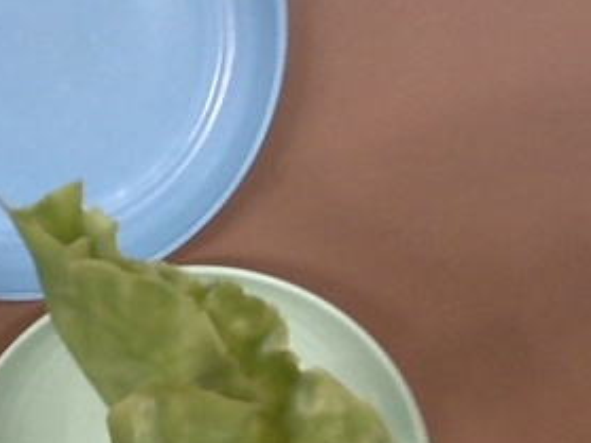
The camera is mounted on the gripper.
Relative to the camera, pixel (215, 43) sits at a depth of 11.6in.
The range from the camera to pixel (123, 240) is 11.6in.
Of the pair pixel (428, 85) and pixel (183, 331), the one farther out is pixel (428, 85).
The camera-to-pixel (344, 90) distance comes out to 12.4in.
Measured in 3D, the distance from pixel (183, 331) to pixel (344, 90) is 7.2in.
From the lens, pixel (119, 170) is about 11.8in away.
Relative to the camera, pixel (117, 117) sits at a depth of 11.7in.
